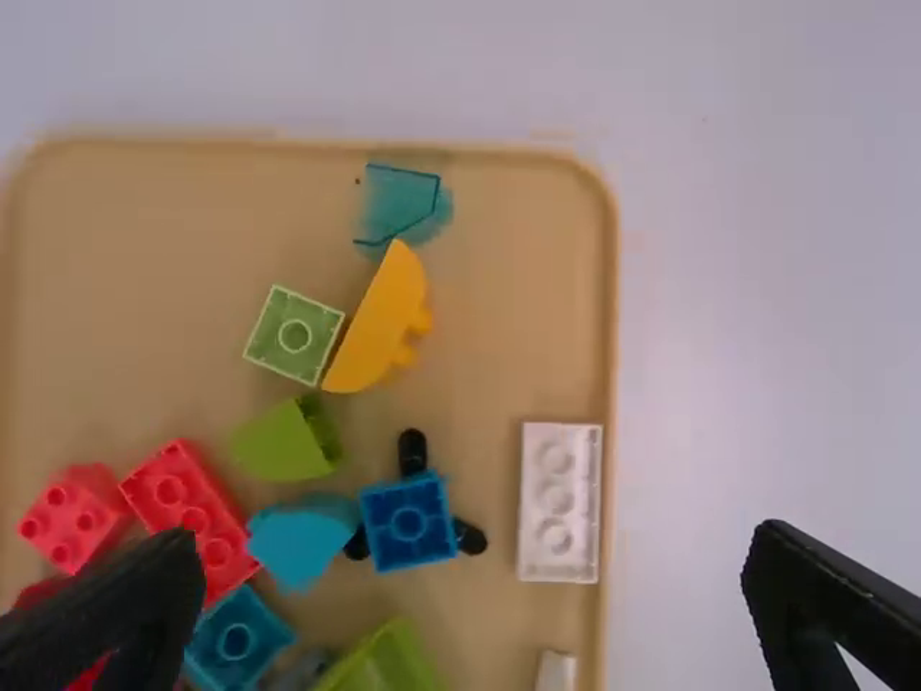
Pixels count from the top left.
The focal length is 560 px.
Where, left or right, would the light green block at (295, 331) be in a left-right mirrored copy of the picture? right
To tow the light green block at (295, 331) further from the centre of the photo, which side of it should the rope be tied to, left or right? left
